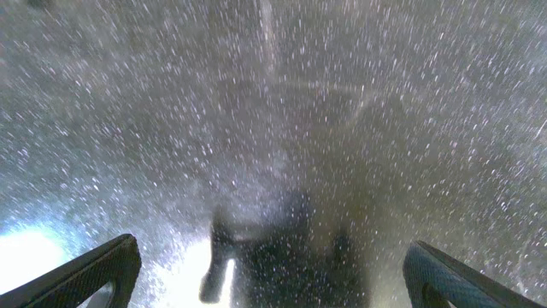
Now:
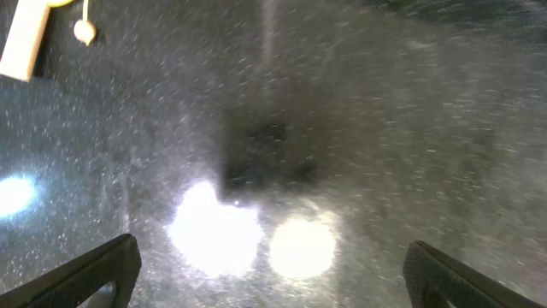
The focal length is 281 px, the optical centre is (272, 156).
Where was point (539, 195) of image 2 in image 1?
out of view
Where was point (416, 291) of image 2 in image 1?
on the gripper
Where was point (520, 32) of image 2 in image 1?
out of view
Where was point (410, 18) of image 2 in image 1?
out of view
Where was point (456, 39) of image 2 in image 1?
out of view
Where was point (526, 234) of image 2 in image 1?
out of view
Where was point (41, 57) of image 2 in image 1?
out of view
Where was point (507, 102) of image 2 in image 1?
out of view
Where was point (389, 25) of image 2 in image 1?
out of view
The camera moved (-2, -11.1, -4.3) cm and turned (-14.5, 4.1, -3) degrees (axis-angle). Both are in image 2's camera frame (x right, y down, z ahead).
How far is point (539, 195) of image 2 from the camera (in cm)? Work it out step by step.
Same point in image 1: out of view, so can't triangulate
Estimated depth ~ 20.5 cm
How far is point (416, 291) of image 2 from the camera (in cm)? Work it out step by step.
Same point in image 1: it moves with the camera, so can't triangulate
Estimated depth ~ 8.9 cm
